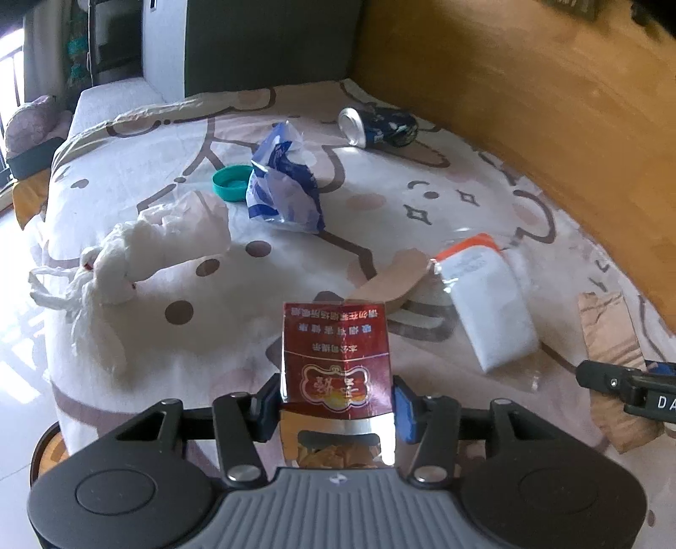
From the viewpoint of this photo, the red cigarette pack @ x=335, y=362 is 0.14 m away.
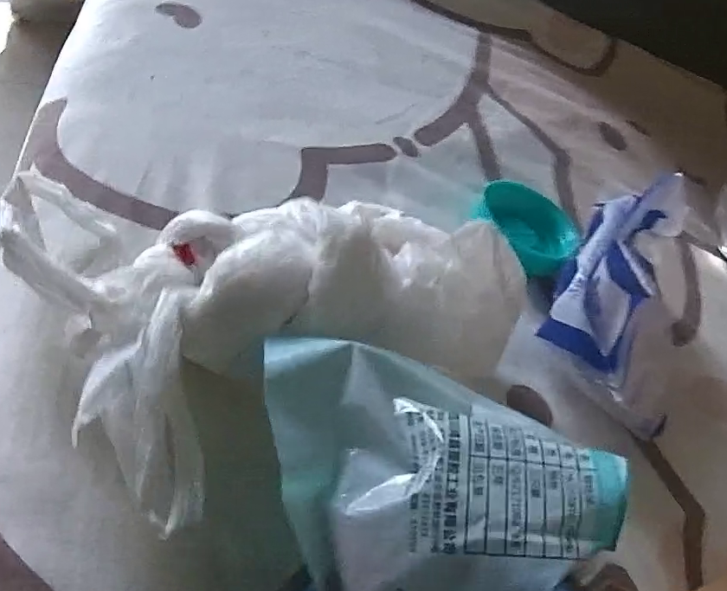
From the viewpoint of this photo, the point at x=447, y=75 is 0.38 m away.
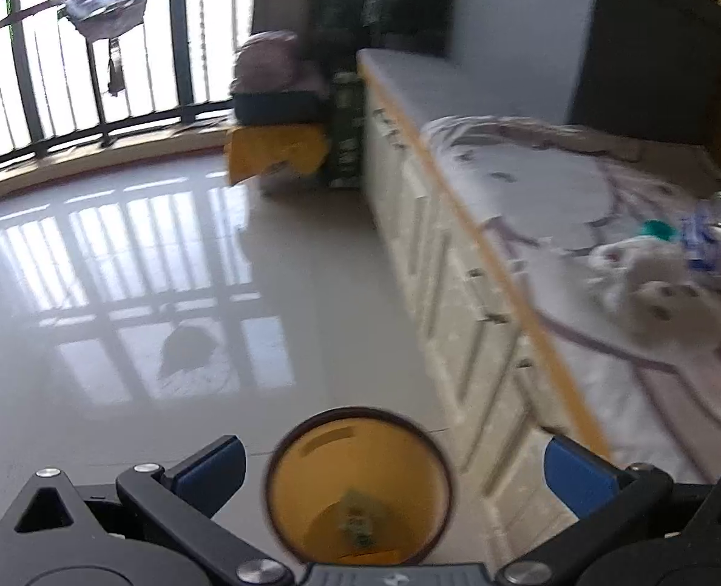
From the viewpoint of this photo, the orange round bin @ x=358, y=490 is 0.73 m away.
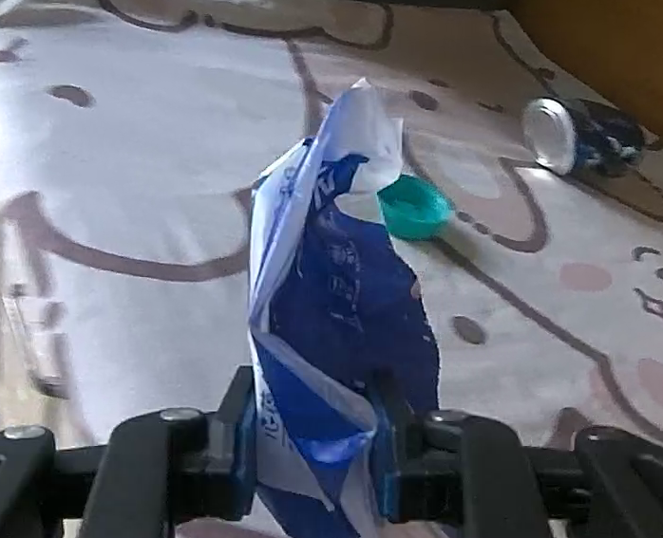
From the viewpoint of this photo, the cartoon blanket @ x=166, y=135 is 0.41 m away.
